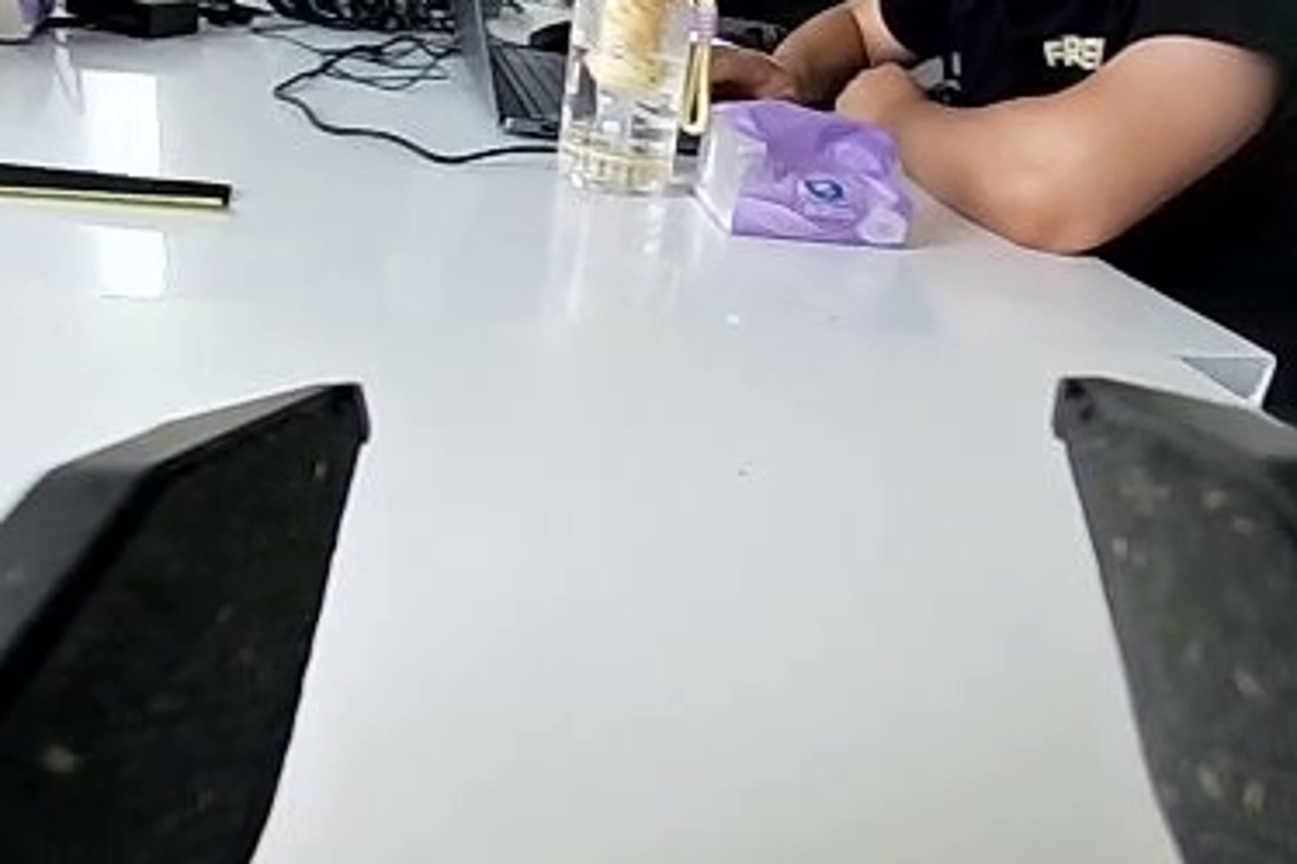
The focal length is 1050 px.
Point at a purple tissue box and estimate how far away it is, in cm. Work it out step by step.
Pixel: (802, 175)
Edge pixels: (703, 163), (903, 182)
Apparent span = sqrt((903 - 703)^2 + (182 - 163)^2) = 201 px
Actual span: about 12.7 cm
Depth = focal length * actual span / apparent span = 1050 * 12.7 / 201 = 66.3 cm
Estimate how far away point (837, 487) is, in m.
0.365
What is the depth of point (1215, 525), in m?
0.074
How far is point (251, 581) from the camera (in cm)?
8.1
